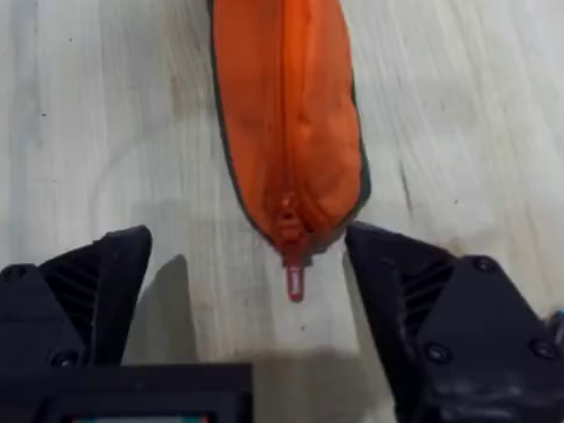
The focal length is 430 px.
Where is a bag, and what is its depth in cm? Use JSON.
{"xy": [281, 48], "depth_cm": 18.8}
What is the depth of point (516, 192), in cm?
25.4
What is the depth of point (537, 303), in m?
0.239
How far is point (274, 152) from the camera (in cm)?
19.4
